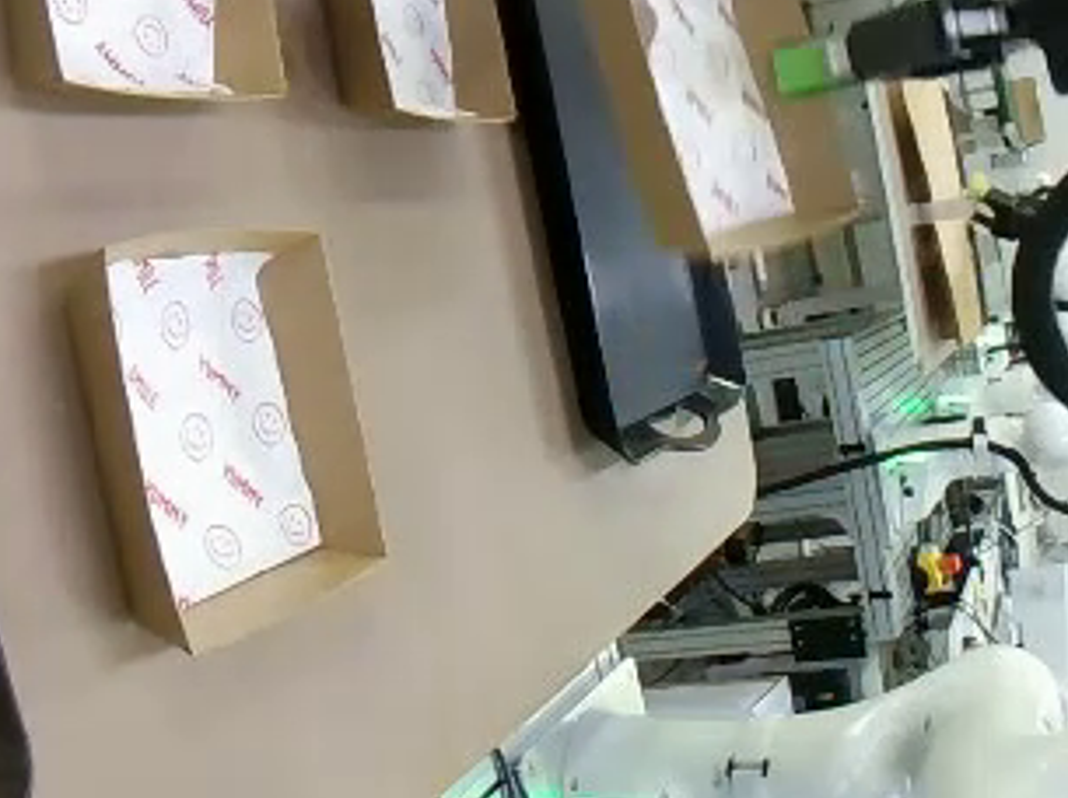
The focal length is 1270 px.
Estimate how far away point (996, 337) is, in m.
2.792
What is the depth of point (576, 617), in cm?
75.8
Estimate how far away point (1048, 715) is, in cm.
93.1
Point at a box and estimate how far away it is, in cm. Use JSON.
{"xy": [292, 285], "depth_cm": 51.0}
